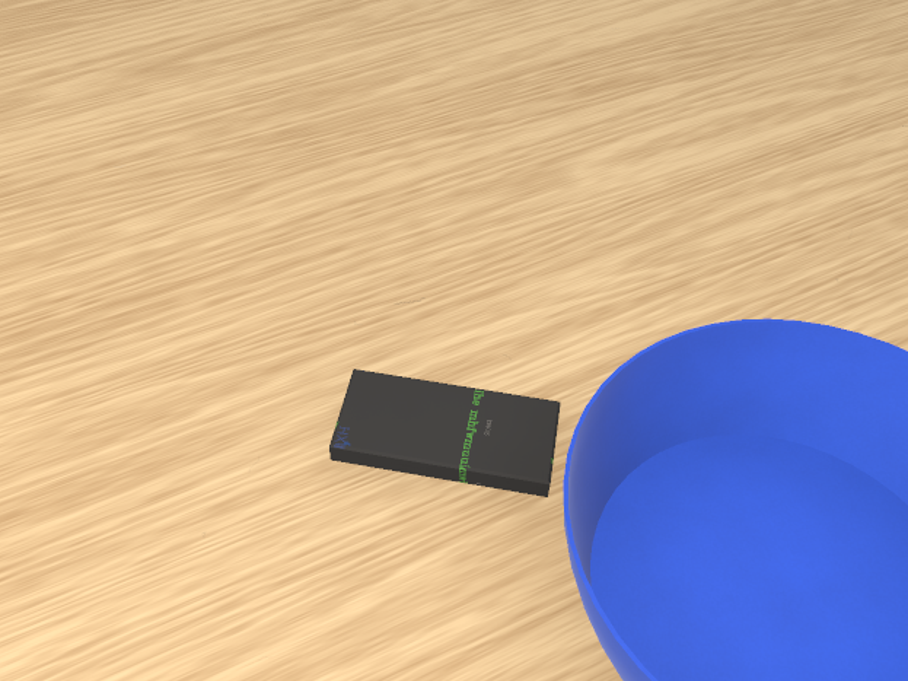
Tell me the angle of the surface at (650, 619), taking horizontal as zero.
0°
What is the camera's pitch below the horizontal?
49°
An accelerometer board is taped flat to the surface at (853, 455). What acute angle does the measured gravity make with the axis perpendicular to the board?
67°
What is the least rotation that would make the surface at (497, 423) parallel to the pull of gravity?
90°
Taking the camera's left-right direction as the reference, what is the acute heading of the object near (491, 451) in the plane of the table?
10°
